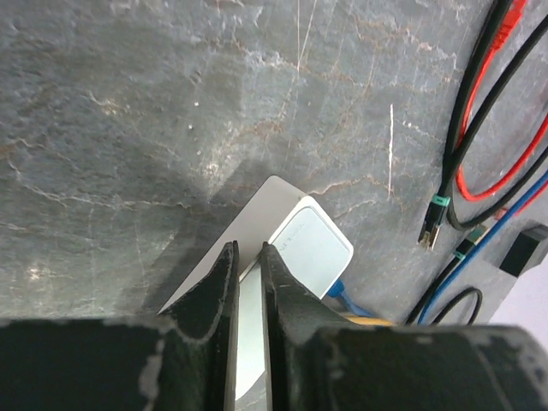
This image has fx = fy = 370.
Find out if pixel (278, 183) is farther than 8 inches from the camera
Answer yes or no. No.
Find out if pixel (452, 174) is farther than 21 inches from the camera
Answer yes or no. No.
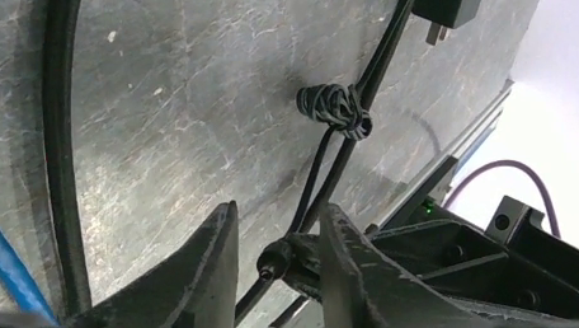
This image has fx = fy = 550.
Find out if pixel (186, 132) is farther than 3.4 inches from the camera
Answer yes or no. Yes.
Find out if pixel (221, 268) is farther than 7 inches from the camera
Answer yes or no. No.
